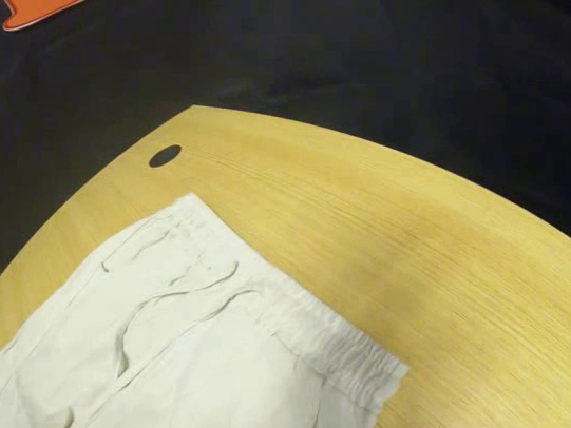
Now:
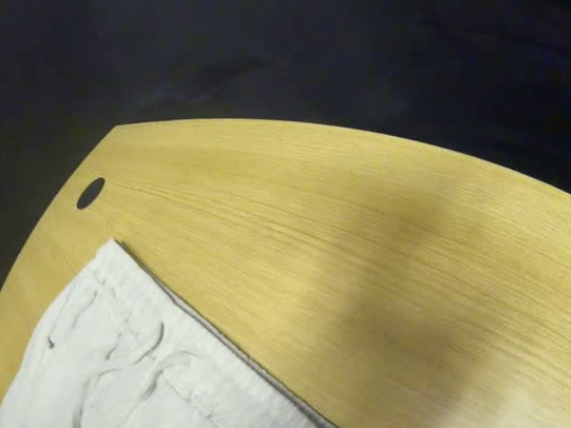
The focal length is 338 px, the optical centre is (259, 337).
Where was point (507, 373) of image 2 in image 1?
[495, 338]
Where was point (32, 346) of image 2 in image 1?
[80, 270]
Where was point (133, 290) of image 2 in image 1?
[207, 236]
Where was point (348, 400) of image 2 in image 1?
[378, 338]
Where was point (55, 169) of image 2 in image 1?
[132, 128]
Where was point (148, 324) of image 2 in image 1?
[222, 260]
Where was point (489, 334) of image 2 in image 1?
[485, 310]
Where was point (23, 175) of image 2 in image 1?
[101, 125]
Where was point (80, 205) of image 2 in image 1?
[153, 163]
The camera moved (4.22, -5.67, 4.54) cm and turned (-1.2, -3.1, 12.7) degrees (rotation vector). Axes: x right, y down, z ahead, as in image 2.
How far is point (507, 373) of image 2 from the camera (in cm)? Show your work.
Match in image 1: (495, 338)
Lens distortion: too large to triangulate
Depth ≈ 12.8 cm
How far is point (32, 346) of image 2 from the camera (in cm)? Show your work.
Match in image 1: (80, 270)
Lens distortion: too large to triangulate
Depth ≈ 29.2 cm
